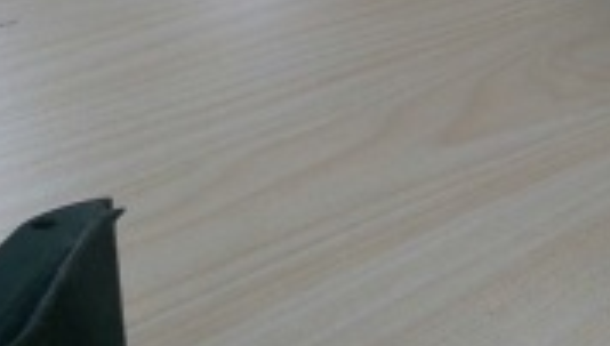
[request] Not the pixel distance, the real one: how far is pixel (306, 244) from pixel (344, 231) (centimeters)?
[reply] 1.3 centimeters
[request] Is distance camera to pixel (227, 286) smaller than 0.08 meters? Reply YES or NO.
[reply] NO
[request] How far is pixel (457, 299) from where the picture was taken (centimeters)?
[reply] 20.0 centimeters
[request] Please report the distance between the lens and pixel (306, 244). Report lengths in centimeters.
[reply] 21.4 centimeters
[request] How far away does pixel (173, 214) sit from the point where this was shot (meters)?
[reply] 0.221 meters
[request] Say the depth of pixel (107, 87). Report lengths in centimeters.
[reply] 27.6 centimeters
